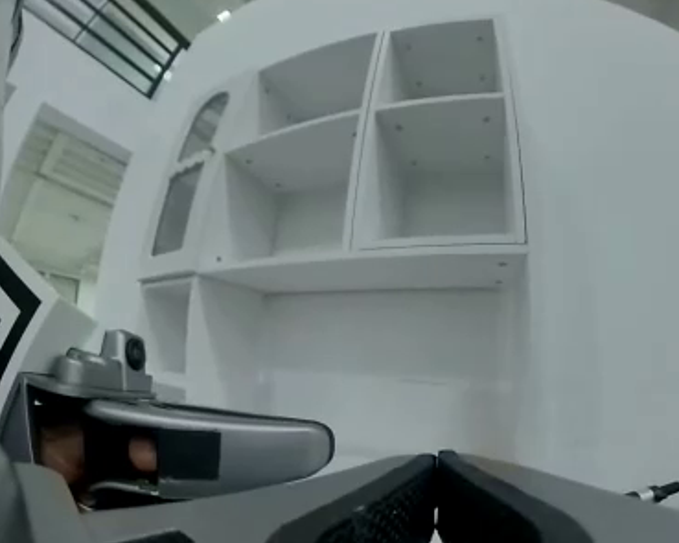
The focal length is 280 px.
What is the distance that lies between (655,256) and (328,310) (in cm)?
94.5

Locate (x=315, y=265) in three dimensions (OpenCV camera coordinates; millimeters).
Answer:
(-50, -12, 604)

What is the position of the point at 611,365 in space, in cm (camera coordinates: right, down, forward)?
(62.2, 20.9, 41.6)

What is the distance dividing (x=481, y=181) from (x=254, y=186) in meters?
0.708

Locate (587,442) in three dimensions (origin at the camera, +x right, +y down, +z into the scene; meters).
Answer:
(0.552, 0.397, 0.392)

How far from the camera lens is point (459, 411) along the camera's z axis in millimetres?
577

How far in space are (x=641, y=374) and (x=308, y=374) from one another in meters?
0.914

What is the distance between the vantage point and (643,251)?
0.441 meters

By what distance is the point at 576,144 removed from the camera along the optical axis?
0.600 metres

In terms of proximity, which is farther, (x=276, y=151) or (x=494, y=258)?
(x=276, y=151)

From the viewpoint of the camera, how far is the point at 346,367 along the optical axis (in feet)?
2.487

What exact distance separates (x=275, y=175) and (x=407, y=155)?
440mm

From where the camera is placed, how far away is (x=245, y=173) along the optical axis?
3.001 feet

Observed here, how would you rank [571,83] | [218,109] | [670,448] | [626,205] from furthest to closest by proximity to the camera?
[218,109]
[571,83]
[626,205]
[670,448]

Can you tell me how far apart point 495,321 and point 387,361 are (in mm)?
306

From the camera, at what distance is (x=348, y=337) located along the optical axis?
781 mm

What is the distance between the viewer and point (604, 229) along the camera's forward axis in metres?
0.508

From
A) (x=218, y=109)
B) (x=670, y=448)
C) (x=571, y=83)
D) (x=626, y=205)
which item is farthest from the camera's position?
(x=218, y=109)

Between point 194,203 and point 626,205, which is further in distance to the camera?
point 194,203

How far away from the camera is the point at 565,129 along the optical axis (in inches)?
24.70

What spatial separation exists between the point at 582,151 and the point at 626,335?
1.813ft

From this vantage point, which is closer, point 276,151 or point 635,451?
point 635,451

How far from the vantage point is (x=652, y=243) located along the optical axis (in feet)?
1.416
